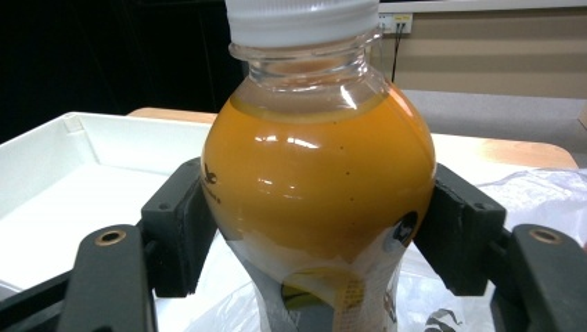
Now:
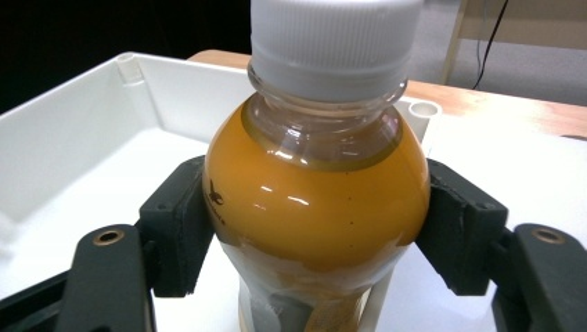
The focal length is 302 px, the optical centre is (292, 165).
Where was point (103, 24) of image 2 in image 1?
[53, 90]
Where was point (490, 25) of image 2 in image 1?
[389, 76]
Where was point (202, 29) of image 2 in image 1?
[149, 90]
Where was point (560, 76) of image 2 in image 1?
[457, 112]
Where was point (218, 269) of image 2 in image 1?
hidden
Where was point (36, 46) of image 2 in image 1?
out of view
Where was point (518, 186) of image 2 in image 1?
hidden
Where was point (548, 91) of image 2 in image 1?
[450, 125]
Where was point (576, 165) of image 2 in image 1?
hidden
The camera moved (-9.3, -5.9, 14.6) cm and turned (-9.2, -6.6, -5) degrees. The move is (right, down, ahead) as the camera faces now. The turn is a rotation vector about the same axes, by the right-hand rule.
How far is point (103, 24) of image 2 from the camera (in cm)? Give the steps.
Same point in image 1: (53, 90)
Lens distortion: small
Without the rotation = (53, 90) rotated by (9.2, 6.6, 5) degrees = (103, 25)
Disparity in y = 25 - 24 = 1 px, too small to triangulate
Depth by eye ~ 102.8 cm
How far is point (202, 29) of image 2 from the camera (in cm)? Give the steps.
Same point in image 1: (149, 90)
Lens distortion: small
Without the rotation = (149, 90) rotated by (9.2, 6.6, 5) degrees = (192, 30)
Disparity in x = 192 - 202 = -10 px
Pixels from centre = 192 - 292 = -100 px
Depth = (focal length * move right - pixels from centre * move ahead) / disparity = (302 * (-9.3) - (-100) * 14.6) / (-10) = (-2808.6 - (-1460)) / (-10) = -1348.6 / (-10) = 134.9 cm
